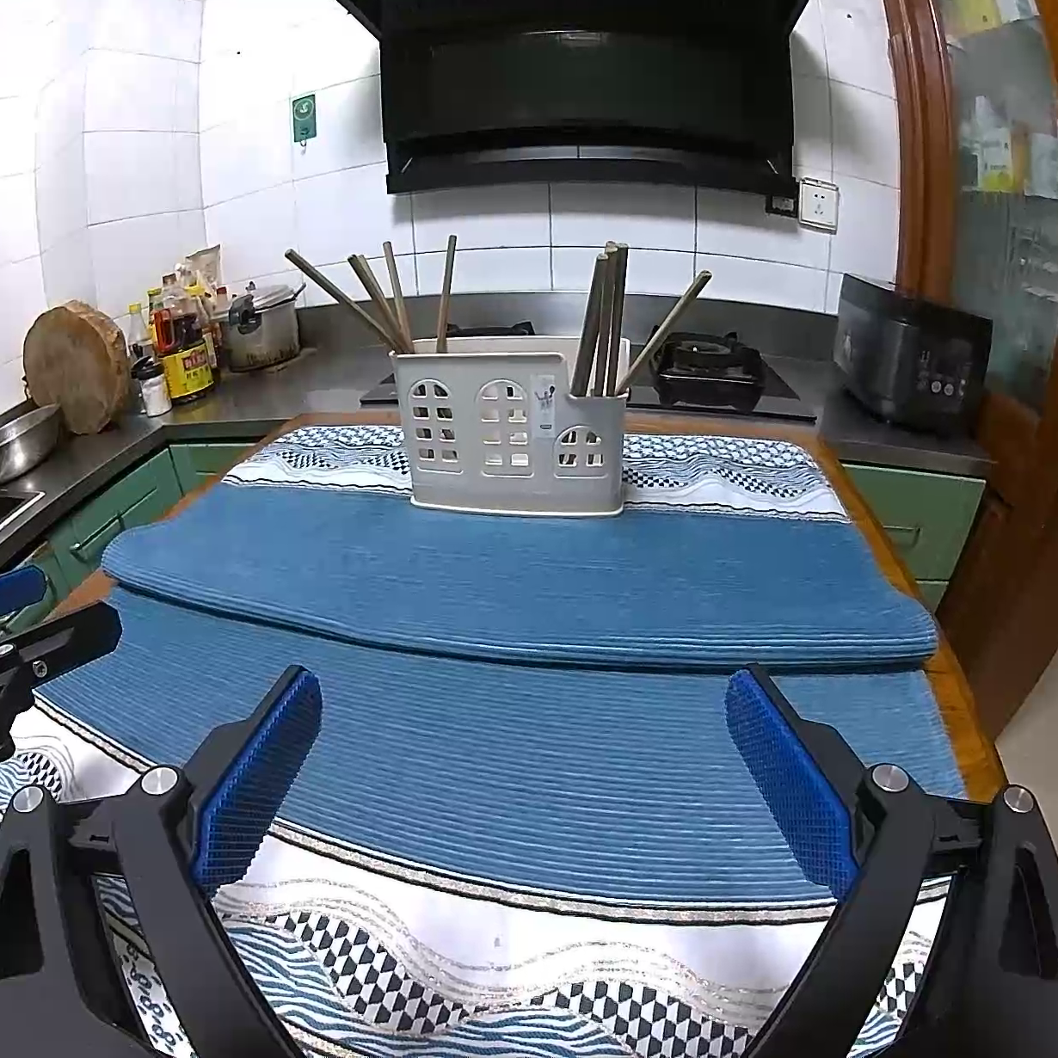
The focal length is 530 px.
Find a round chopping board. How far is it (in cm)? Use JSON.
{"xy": [93, 376], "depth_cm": 80.2}
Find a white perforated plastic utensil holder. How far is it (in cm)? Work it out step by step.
Position in the image: (495, 431)
Endpoints: (402, 426), (623, 426)
Size in the image = 623 − 402 = 221 px
True size ≈ 18.6 cm
Distance from the camera = focal length × true size ÷ size in the image = 530 × 18.6 ÷ 221 = 44.6 cm
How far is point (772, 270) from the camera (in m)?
1.011
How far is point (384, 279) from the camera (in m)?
1.181
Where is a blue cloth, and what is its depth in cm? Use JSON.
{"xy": [652, 590], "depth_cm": 36.3}
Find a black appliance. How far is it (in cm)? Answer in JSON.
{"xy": [910, 357], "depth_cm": 64.4}
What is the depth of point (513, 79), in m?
0.809
